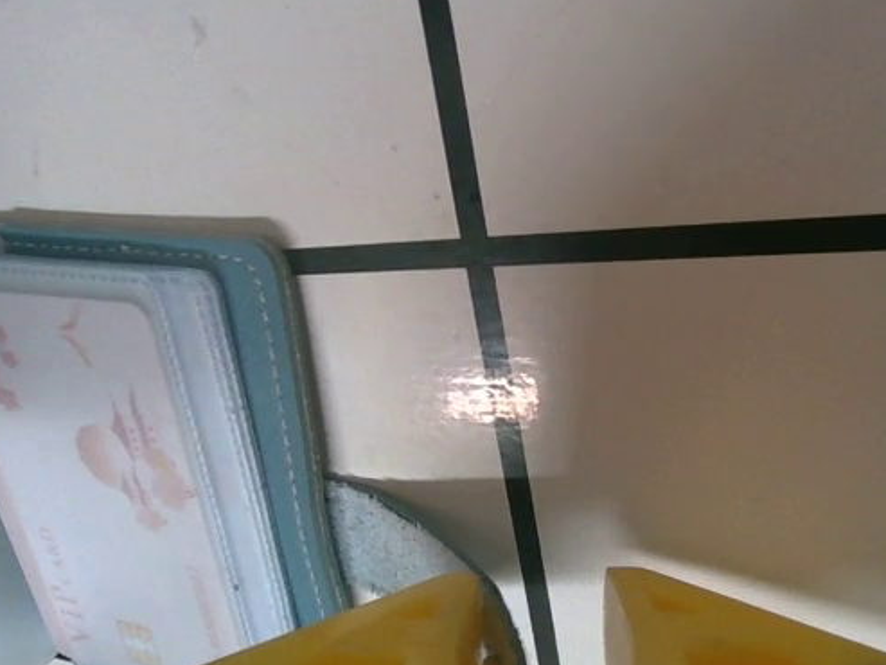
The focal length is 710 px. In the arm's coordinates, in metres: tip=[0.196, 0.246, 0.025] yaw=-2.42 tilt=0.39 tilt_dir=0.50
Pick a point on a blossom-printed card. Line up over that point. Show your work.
Blossom-printed card: pixel (65, 401)
Going straight down, the gripper lands at: (577, 544)
Offset right in the image: about -0.090 m
Offset up in the image: about 0.014 m
Image right, in the arm's axes = (cos(yaw), sin(yaw)) = (cos(-2.42), sin(-2.42)) = (-0.751, -0.661)
Image up, in the arm's axes = (-sin(yaw), cos(yaw)) = (0.661, -0.751)
Move = offset right * image right + offset up * image up = -0.090 * (-0.751, -0.661) + 0.014 * (0.661, -0.751) = (0.077, 0.049) m
Target = tip + move = (0.196, 0.246) + (0.077, 0.049) = (0.273, 0.295) m
Length of the move = sqrt(0.077^2 + 0.049^2) = 0.091 m
Lined up already (within 0.02 m)? 0.091 >= 0.02, so no
